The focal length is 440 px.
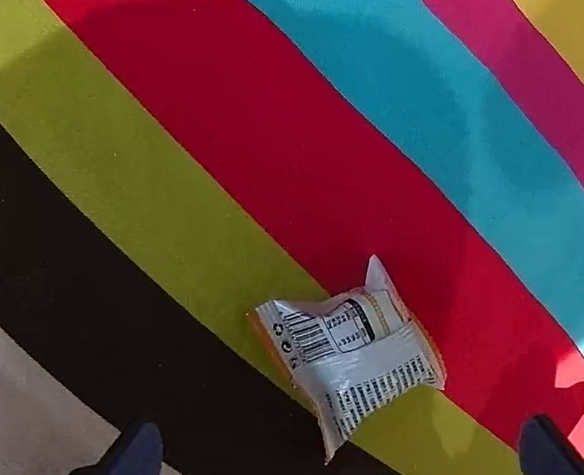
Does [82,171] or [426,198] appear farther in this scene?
[426,198]

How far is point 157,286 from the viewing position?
0.456 feet

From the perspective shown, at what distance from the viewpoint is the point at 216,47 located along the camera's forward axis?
0.536ft

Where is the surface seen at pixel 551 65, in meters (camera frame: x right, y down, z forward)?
(0.125, -0.091, 0.178)

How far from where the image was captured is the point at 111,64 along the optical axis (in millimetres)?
145

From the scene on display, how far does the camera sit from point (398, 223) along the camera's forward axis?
0.18 m

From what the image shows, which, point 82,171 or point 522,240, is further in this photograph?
point 522,240

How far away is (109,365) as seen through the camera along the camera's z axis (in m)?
0.12

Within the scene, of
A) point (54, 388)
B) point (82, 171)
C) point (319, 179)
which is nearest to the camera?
point (54, 388)

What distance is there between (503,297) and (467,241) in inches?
1.32

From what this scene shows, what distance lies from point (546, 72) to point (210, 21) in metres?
0.16

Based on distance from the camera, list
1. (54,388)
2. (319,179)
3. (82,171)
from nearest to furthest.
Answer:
1. (54,388)
2. (82,171)
3. (319,179)

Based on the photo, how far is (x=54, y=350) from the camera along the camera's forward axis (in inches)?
4.48

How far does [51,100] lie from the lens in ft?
0.44

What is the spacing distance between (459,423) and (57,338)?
16.5 centimetres

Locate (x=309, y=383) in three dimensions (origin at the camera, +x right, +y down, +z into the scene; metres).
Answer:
(0.005, 0.047, 0.137)

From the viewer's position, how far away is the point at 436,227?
182mm

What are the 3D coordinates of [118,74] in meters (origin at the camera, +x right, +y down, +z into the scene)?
(-0.065, -0.062, 0.146)

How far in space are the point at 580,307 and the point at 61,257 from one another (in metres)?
0.24

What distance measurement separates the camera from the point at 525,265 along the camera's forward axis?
0.19 metres

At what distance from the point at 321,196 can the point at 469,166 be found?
7.1 cm

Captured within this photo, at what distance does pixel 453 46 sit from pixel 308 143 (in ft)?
0.28

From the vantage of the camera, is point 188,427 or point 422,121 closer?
point 188,427
